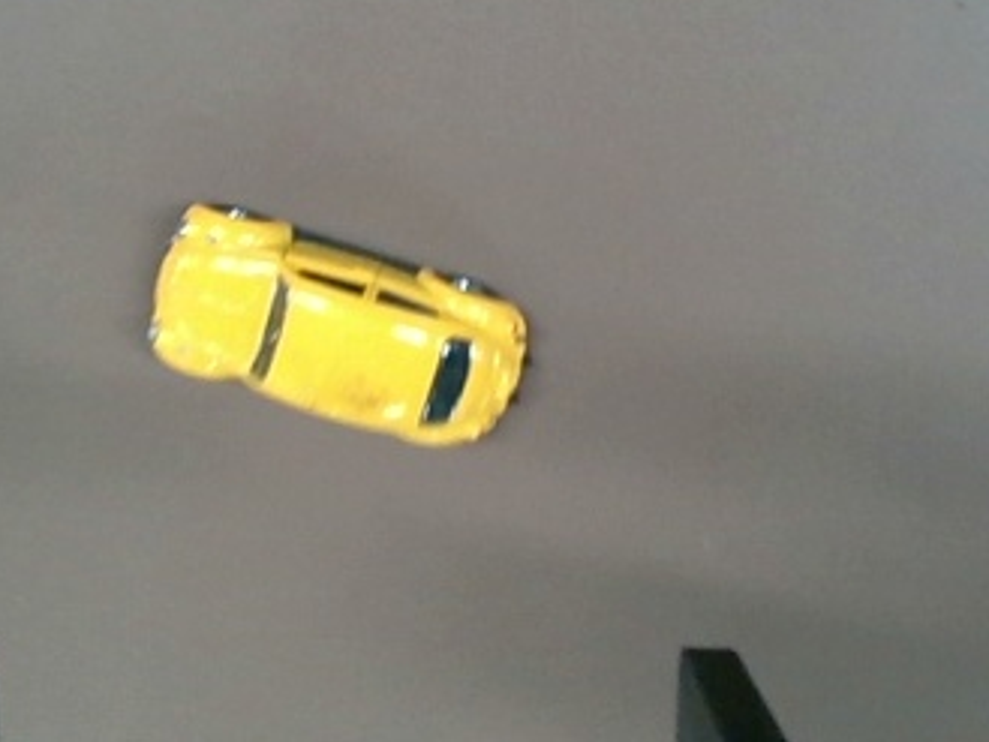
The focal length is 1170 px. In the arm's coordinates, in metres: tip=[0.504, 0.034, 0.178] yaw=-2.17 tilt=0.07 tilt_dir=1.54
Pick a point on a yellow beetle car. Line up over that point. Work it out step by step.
Yellow beetle car: pixel (350, 334)
Going straight down, the gripper lands at: (413, 374)
Offset right in the picture ≈ -0.016 m
Offset up in the picture ≈ 0.012 m
Picture right, in the arm's axes = (cos(yaw), sin(yaw)) = (cos(-2.17), sin(-2.17)) = (-0.564, -0.826)
Picture up, in the arm's axes = (-sin(yaw), cos(yaw)) = (0.826, -0.564)
Move = offset right · picture right + offset up · picture up = -0.016 · (-0.564, -0.826) + 0.012 · (0.826, -0.564) = (0.019, 0.006) m
New position = tip + move = (0.504, 0.034) + (0.019, 0.006) = (0.523, 0.040) m
Length of the move = √(0.019² + 0.006²) = 0.01992 m
Already lined up (within 0.02 m)? 0.01992 < 0.02, so yes
